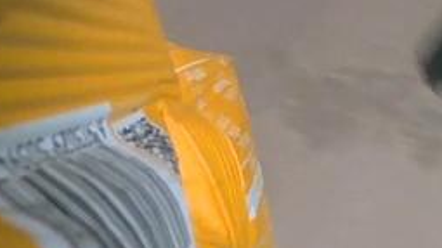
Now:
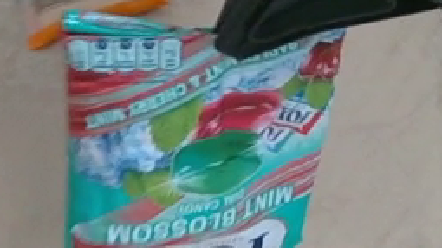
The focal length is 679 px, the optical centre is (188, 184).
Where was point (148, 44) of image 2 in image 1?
moved
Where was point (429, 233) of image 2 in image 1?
out of view
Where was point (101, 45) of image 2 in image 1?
moved
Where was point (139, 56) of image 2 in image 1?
moved
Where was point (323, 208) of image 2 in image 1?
out of view
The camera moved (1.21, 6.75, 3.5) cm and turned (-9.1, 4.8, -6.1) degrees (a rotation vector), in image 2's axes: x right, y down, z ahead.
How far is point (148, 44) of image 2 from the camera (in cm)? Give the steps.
Match in image 1: it moved, so can't triangulate
Estimated depth ≈ 24.8 cm
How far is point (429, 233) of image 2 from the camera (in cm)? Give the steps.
Match in image 1: out of view, so can't triangulate
Estimated depth ≈ 41.9 cm
